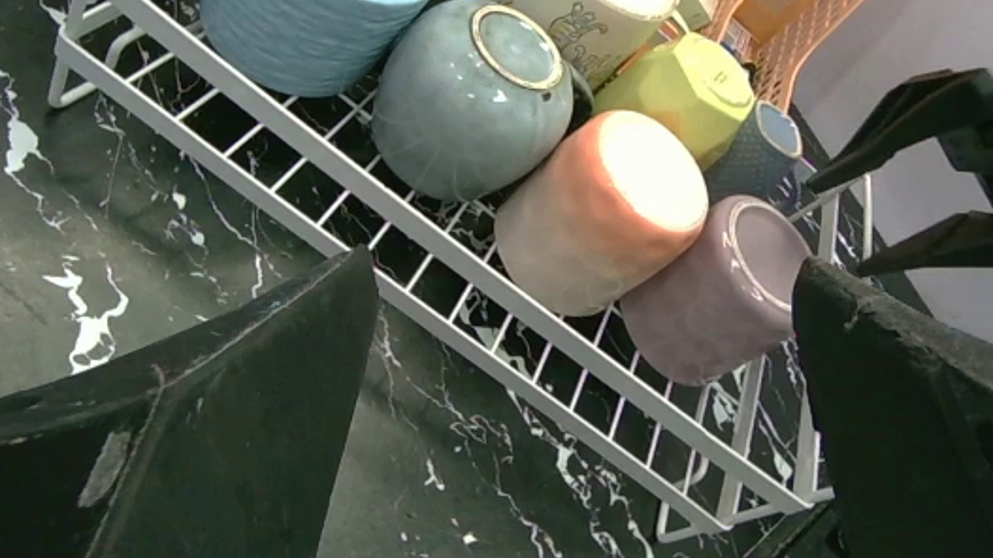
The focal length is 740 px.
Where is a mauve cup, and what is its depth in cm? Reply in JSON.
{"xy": [713, 311], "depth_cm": 39.3}
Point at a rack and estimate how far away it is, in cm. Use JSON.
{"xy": [709, 449], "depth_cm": 34.0}
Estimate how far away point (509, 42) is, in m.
0.366
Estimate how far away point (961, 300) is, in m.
0.788
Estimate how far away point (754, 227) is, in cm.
41.4
